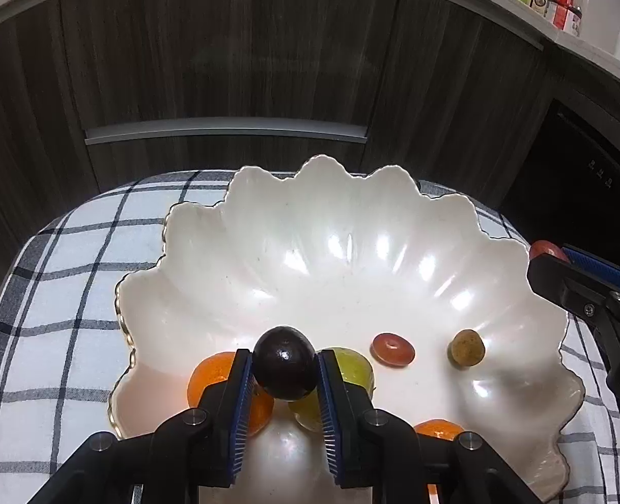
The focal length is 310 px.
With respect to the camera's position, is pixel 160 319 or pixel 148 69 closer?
pixel 160 319

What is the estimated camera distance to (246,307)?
207mm

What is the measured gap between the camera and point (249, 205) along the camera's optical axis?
21.8cm

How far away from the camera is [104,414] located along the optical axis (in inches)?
5.57

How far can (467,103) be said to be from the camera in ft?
1.803

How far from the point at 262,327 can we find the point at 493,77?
2.188 feet

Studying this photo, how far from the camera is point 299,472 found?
0.140 metres

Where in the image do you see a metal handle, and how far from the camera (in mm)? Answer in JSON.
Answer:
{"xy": [227, 129], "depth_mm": 553}

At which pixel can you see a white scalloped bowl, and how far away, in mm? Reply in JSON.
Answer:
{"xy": [339, 259], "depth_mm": 249}

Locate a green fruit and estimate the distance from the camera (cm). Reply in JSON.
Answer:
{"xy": [354, 370], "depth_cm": 14.1}

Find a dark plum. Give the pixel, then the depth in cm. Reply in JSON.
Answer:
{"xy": [283, 362], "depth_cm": 10.5}

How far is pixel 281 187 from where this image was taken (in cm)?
23.1

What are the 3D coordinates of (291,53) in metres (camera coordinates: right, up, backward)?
(-0.025, 0.348, -0.466)

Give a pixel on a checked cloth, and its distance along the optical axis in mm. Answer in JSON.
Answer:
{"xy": [74, 289], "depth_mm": 195}

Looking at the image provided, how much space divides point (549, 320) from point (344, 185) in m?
0.193

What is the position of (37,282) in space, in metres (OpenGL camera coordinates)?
(-0.229, -0.020, -0.189)

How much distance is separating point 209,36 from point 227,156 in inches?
9.86

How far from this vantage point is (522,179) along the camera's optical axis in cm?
62.2

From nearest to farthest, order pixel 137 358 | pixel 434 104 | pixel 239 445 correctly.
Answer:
pixel 239 445
pixel 137 358
pixel 434 104

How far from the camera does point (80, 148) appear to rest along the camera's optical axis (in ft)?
1.673

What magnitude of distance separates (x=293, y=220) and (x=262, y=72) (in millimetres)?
393

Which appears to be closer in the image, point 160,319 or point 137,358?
point 137,358

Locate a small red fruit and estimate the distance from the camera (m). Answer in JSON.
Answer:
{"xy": [392, 348], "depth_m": 0.188}
